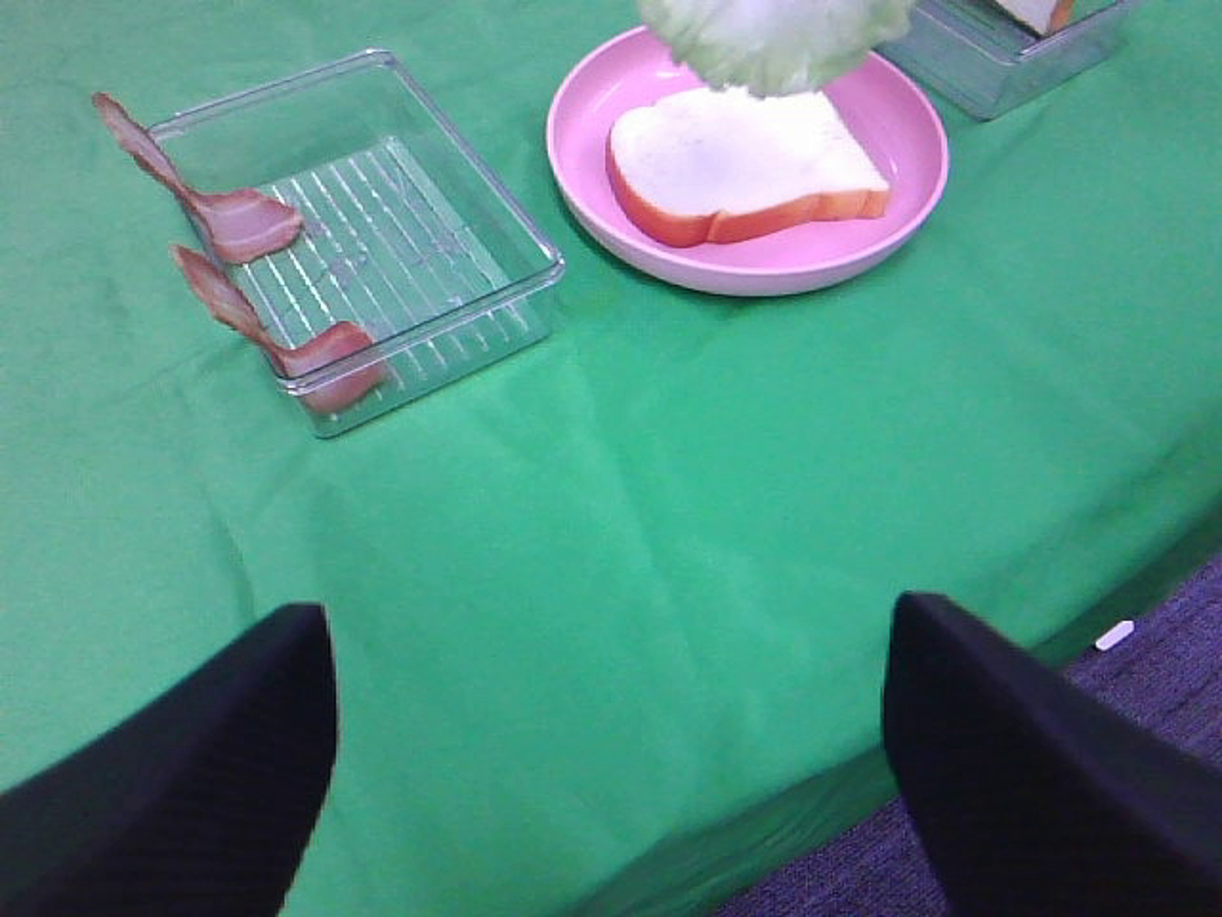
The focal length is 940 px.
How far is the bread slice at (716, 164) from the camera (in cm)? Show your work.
Actual size ≈ 13.3 cm
Edge pixels: (611, 183), (856, 140)
Size in the image = √((856 - 611)² + (183 - 140)²) = 249 px
Depth = focal length × actual size / size in the image = 940 × 13.3 / 249 = 50.2 cm
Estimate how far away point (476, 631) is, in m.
0.367
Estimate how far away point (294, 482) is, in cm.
40.4
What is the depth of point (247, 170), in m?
0.503
